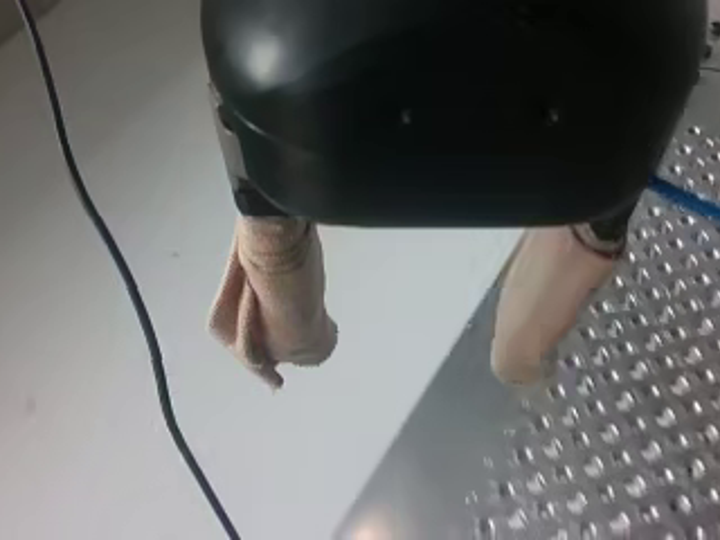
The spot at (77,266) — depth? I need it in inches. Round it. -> 56 inches
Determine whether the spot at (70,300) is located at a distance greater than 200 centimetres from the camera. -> no
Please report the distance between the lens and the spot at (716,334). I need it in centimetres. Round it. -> 35 centimetres
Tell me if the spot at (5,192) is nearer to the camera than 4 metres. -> yes
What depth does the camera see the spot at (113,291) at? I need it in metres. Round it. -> 1.35 metres
